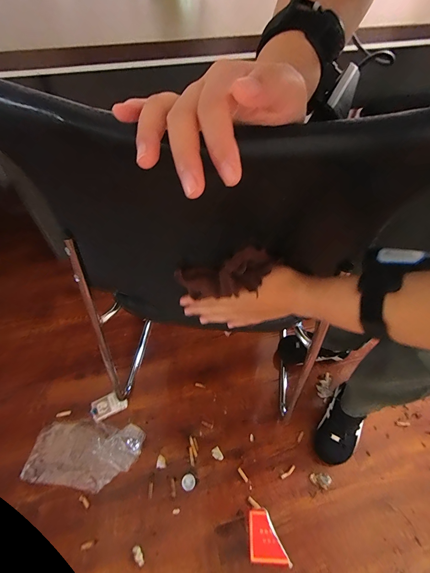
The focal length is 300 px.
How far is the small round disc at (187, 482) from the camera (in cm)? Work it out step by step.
Opposite edges: (188, 472), (188, 492)
Actual size ≈ 4.9 cm
Size in the image = 492 − 472 = 20 px
Distance from the camera = focal length × actual size / size in the image = 300 × 4.9 / 20 = 73.5 cm
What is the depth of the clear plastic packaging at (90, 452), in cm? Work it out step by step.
Opposite edges: (34, 445), (135, 461)
Actual size ≈ 26.6 cm
Size in the image = √((135 − 34)² + (461 − 445)²) = 102 px
Distance from the camera = focal length × actual size / size in the image = 300 × 26.6 / 102 = 78.2 cm
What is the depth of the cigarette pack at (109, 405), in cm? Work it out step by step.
Opposite edges: (92, 417), (127, 399)
Actual size ≈ 11.4 cm
Size in the image = √((127 − 92)² + (417 − 399)²) = 39 px
Distance from the camera = focal length × actual size / size in the image = 300 × 11.4 / 39 = 87.7 cm
